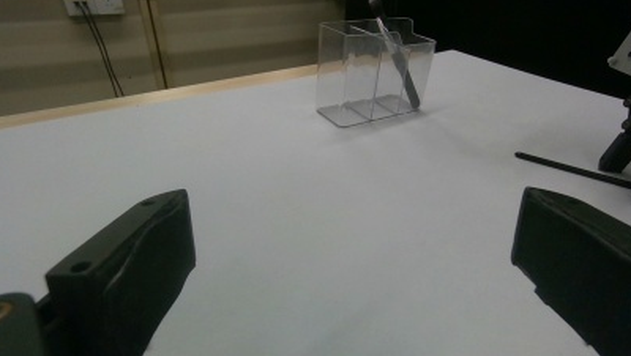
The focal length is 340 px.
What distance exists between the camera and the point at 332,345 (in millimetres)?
180

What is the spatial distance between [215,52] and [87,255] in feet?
5.29

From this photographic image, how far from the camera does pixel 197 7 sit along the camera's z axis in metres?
1.39

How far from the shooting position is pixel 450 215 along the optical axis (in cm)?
27.1

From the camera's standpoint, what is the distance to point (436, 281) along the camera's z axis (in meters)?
0.22

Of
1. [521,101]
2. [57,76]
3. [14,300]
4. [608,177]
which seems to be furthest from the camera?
[57,76]

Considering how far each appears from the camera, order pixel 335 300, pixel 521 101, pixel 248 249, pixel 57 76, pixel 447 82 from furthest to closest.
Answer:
1. pixel 57 76
2. pixel 447 82
3. pixel 521 101
4. pixel 248 249
5. pixel 335 300

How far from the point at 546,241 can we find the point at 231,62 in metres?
1.65

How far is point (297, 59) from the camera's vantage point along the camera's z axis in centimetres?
177.3

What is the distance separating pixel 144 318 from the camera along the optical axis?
0.07 metres

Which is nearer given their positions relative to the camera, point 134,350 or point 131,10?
point 134,350

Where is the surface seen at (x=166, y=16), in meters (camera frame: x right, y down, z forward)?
(-0.581, -0.630, 1.335)

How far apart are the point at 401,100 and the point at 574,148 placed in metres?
0.20

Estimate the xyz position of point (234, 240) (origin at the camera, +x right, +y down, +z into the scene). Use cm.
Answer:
(-5.6, 4.3, 23.9)

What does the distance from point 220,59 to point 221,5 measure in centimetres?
21.9

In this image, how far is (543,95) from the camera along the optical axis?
504 millimetres

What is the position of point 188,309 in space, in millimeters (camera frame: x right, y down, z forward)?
(-72, 75, 193)

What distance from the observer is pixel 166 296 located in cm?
7.8

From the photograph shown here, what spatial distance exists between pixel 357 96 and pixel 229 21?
132.4 cm

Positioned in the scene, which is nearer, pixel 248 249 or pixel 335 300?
pixel 335 300

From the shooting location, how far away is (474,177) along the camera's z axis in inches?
12.52

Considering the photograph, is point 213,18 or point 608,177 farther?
point 213,18

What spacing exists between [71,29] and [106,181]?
3.964ft
